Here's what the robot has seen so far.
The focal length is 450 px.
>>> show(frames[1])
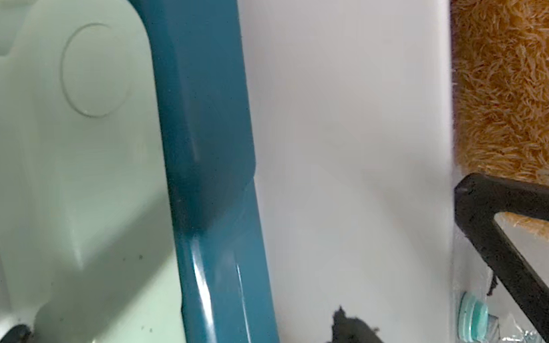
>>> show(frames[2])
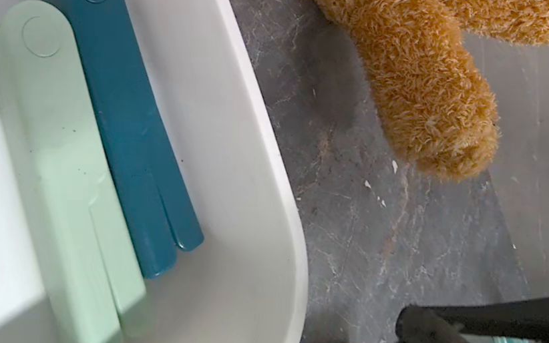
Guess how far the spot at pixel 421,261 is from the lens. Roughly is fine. about 17 in
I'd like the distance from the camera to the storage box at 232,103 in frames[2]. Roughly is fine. about 7 in
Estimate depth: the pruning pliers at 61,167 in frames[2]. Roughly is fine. about 6 in
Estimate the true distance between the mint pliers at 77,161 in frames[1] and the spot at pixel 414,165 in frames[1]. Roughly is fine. about 3 in
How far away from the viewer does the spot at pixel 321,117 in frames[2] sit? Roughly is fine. about 14 in
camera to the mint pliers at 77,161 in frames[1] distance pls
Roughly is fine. about 3 in
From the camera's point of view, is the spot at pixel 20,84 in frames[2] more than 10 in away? no
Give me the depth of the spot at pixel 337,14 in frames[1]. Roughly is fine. about 4 in
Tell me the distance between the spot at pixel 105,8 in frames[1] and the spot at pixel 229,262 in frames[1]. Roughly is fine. about 3 in
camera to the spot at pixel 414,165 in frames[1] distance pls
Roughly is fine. about 4 in
